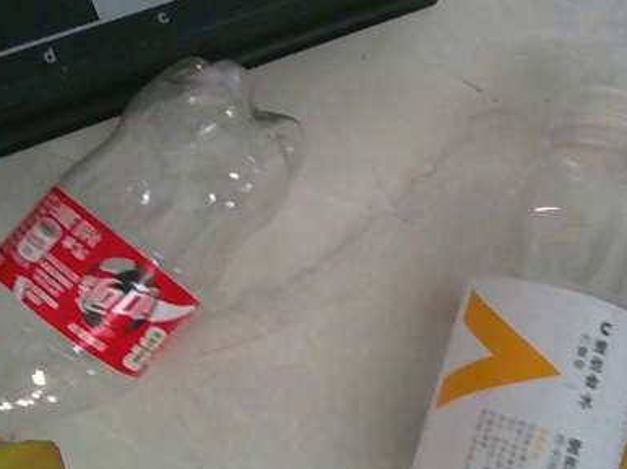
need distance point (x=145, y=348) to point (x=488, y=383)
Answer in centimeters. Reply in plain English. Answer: The estimated distance from point (x=488, y=383) to point (x=145, y=348) is 10.8 centimeters.
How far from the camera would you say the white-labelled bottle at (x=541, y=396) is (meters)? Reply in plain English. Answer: Seen from the camera, the white-labelled bottle at (x=541, y=396) lies at a depth of 0.194 meters.
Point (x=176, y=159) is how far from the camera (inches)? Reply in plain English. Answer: The z-distance from the camera to point (x=176, y=159) is 7.6 inches.
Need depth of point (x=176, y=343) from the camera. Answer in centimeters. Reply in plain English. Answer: Along the camera's viewing axis, point (x=176, y=343) is 24.5 centimeters out.
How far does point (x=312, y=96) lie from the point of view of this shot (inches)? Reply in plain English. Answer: In this image, the depth of point (x=312, y=96) is roughly 10.5 inches.
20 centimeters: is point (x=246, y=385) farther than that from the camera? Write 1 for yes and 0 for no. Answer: 1
